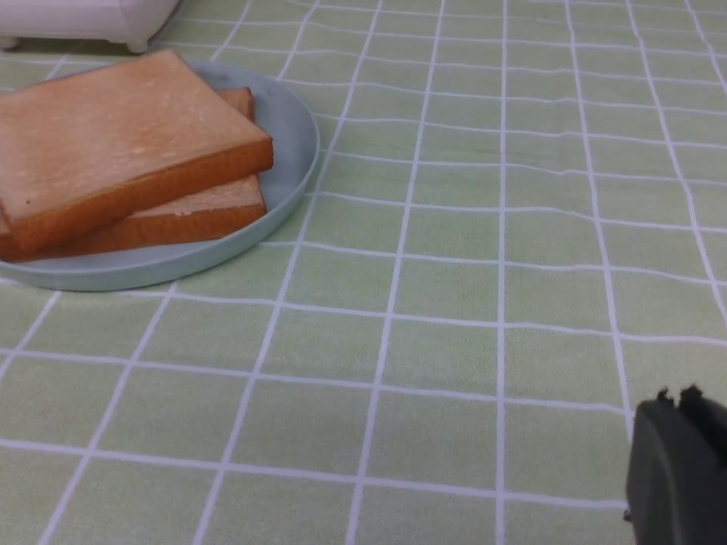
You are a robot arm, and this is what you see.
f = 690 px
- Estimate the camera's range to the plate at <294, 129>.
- 0.390 m.
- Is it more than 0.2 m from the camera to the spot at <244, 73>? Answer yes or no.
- Yes.
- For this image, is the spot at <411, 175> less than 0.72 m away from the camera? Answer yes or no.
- Yes.
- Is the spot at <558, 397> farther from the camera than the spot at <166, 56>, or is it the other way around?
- The spot at <166, 56>.
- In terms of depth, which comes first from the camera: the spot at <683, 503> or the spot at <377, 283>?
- The spot at <683, 503>.
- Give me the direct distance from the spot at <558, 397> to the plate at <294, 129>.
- 0.216 m.
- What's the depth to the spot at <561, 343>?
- 0.278 m.
